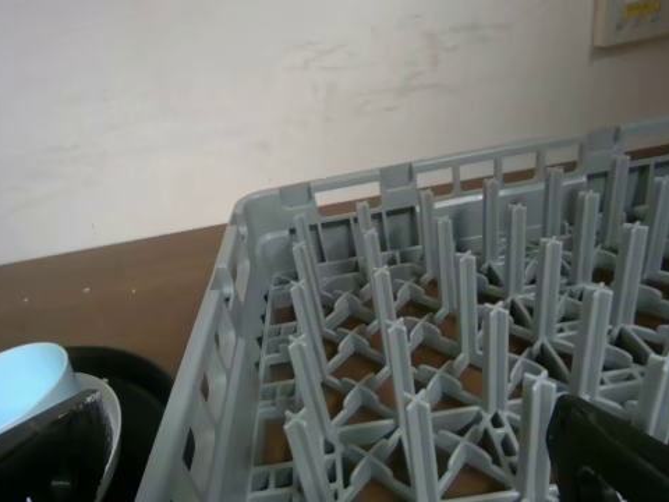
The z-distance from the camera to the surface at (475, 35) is 54.4 centimetres.
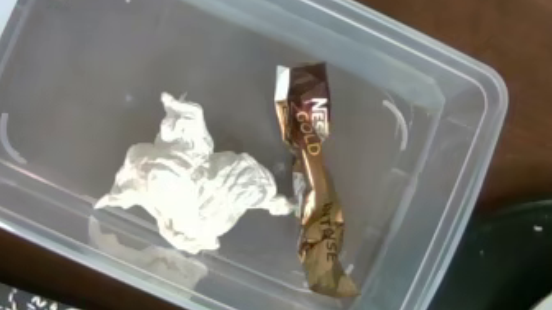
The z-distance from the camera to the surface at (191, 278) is 33.7 centimetres.
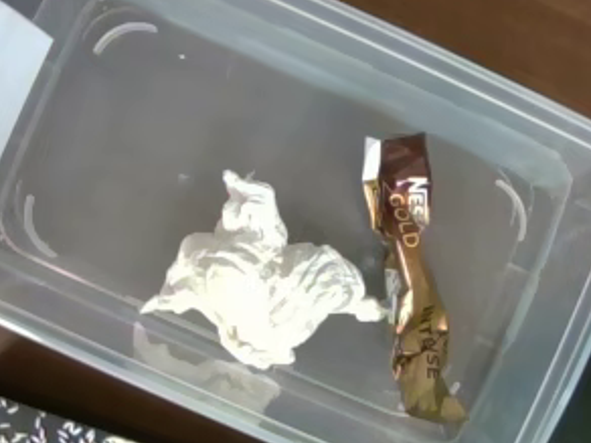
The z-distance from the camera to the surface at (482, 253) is 37.8 centimetres.
